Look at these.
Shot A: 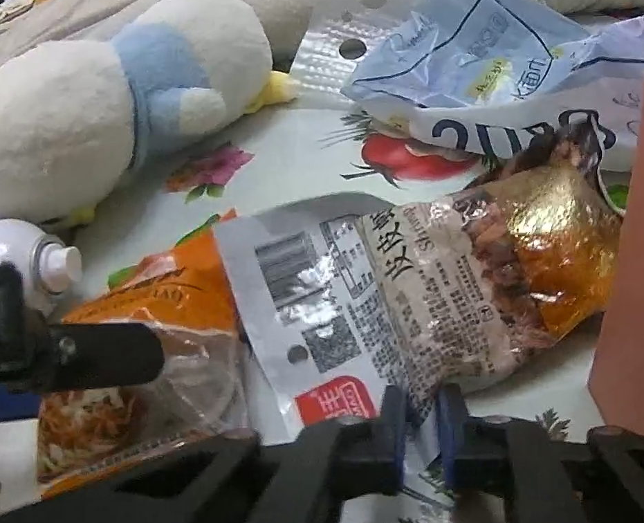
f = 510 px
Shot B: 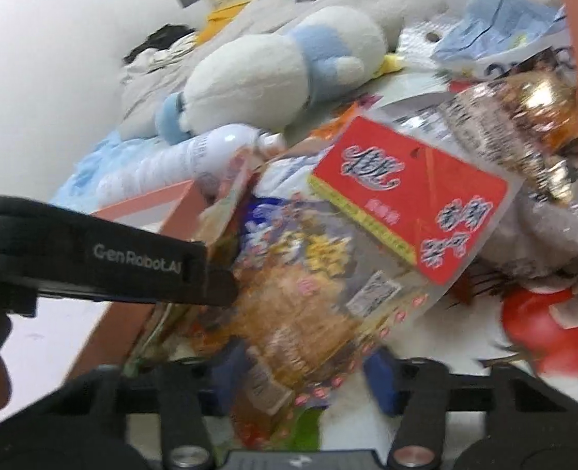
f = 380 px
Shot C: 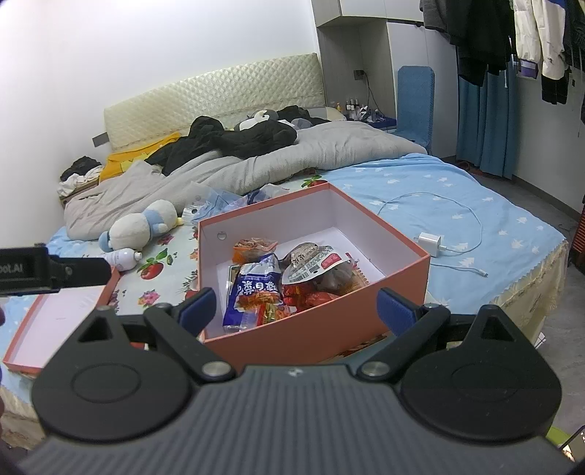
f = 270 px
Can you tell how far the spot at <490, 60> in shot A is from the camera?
11.5 inches
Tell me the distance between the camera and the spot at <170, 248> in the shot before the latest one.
5.1 inches
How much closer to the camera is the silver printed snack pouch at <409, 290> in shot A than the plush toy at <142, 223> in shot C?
19.5 inches
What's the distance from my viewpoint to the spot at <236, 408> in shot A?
6.8 inches
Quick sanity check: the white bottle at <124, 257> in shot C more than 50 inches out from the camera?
No
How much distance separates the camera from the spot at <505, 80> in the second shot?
8.8 inches
